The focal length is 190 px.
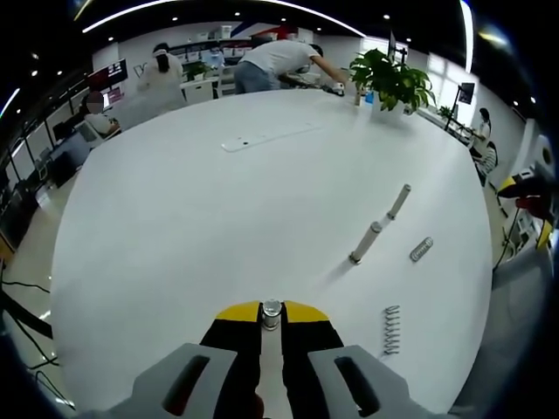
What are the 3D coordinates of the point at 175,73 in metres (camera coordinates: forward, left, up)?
(0.780, 0.634, 0.923)

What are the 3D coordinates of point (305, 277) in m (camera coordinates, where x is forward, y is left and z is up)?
(0.178, -0.030, -0.060)

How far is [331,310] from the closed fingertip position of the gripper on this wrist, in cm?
6.9

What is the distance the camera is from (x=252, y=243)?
0.205 m

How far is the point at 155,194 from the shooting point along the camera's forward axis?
10.24 inches

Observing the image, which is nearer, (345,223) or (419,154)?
(345,223)

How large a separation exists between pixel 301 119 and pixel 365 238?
1.554 feet

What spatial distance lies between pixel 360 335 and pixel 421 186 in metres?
0.340

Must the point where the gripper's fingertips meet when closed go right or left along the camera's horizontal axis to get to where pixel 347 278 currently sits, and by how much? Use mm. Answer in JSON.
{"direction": "right", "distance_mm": 72}

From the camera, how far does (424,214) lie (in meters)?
0.245

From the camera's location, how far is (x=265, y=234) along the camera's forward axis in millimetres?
214

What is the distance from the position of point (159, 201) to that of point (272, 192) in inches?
7.01

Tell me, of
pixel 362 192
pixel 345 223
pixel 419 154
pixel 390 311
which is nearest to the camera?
pixel 390 311

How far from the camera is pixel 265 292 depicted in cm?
16.6

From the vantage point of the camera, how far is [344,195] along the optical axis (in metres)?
0.264

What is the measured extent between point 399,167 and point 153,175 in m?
0.529

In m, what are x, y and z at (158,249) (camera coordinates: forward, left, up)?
(0.192, 0.143, -0.038)

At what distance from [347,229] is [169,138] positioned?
1.627ft

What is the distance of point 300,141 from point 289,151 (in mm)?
58

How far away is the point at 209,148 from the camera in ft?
1.184

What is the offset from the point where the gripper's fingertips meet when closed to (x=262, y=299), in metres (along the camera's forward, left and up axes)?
(0.046, 0.015, -0.019)

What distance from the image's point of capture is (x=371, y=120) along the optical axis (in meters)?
0.601

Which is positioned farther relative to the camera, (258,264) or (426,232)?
(426,232)

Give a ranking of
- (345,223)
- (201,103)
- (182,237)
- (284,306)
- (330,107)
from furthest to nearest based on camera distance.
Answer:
1. (201,103)
2. (330,107)
3. (345,223)
4. (182,237)
5. (284,306)

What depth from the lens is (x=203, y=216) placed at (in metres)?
0.229

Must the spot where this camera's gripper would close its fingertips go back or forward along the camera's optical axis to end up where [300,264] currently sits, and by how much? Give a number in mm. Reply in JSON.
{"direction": "forward", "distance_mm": 72}

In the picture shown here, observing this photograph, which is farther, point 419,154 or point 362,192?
point 419,154
